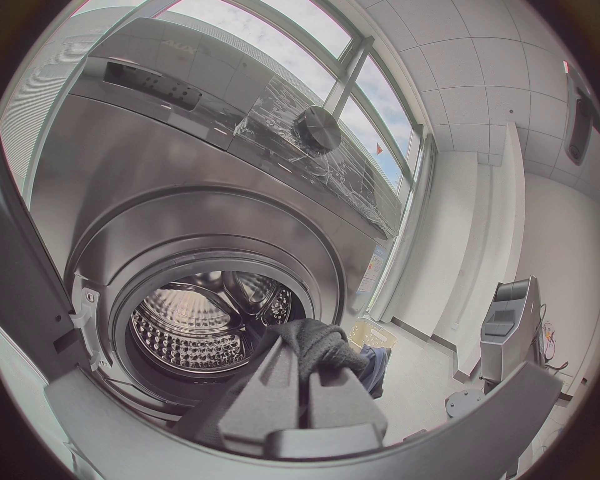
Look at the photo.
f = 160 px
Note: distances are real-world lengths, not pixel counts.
Distance between the point at (x=174, y=142) and the point at (x=369, y=234) please
~30.5 cm

Distance between the point at (x=208, y=219) and the point at (x=426, y=348) please
~247.0 cm

Distance between the point at (x=221, y=307) and the point at (x=407, y=292) please
~230.8 cm

